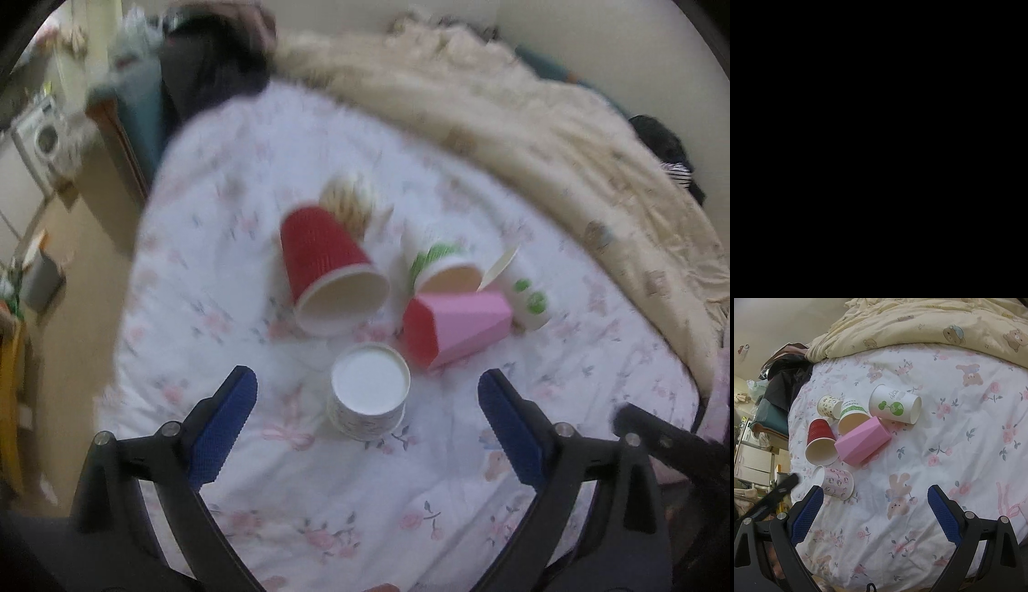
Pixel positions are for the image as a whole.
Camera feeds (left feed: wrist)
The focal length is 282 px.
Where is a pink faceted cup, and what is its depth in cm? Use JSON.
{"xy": [457, 321], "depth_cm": 22.5}
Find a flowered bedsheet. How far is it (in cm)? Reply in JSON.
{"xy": [365, 510], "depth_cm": 18.2}
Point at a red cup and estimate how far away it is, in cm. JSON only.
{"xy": [331, 271], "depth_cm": 21.1}
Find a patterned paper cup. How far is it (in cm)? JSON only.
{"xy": [368, 395], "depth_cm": 17.7}
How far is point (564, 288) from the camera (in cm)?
31.8
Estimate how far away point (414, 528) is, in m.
0.174
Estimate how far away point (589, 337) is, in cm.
28.3
